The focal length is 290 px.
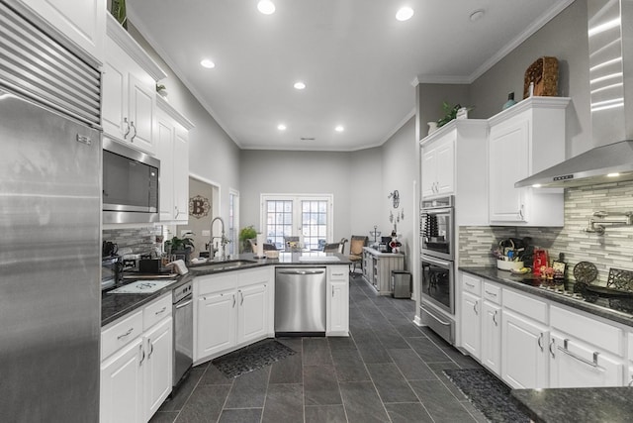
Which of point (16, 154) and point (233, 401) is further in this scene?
point (233, 401)

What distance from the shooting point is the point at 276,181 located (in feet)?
25.8

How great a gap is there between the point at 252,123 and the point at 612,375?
5.88 metres

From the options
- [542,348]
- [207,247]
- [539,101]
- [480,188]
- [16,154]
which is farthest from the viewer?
[207,247]

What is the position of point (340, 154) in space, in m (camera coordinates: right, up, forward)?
(0.66, 1.57, 8.00)

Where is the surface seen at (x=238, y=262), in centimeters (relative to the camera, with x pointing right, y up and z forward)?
(-95, -62, 359)

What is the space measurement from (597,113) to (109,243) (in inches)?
142

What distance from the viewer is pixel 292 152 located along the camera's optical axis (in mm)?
7938

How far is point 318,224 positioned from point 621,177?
20.7 feet

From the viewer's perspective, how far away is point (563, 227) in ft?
8.54

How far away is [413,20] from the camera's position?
2.81m

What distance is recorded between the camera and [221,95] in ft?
15.1

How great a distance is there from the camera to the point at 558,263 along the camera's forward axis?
2551 millimetres

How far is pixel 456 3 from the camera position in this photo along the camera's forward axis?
259 cm

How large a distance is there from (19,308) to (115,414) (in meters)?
1.00

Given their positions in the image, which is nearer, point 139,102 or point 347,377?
point 139,102

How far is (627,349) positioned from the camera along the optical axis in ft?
5.06

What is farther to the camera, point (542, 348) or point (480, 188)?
point (480, 188)

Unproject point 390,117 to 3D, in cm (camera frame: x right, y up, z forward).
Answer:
(141, 180, 562)

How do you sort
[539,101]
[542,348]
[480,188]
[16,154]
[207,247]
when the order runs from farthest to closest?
1. [207,247]
2. [480,188]
3. [539,101]
4. [542,348]
5. [16,154]

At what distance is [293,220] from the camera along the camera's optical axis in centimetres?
792

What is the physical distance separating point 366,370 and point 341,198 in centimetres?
550

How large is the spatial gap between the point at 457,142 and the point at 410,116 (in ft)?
8.18
